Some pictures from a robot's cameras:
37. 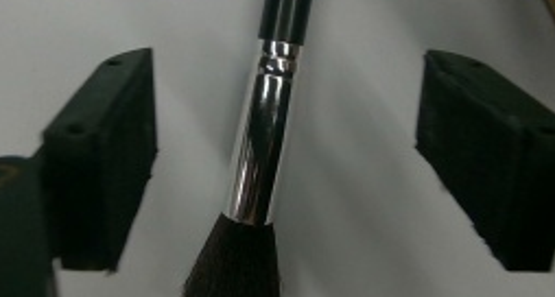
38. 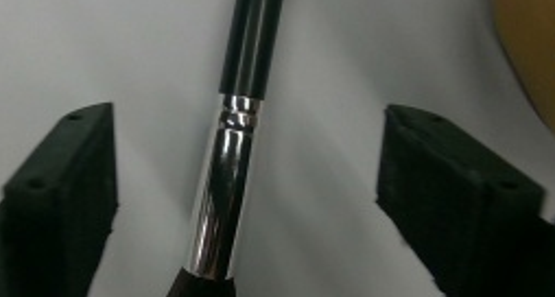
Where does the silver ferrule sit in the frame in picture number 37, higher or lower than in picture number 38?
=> higher
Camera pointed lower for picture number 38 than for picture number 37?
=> no
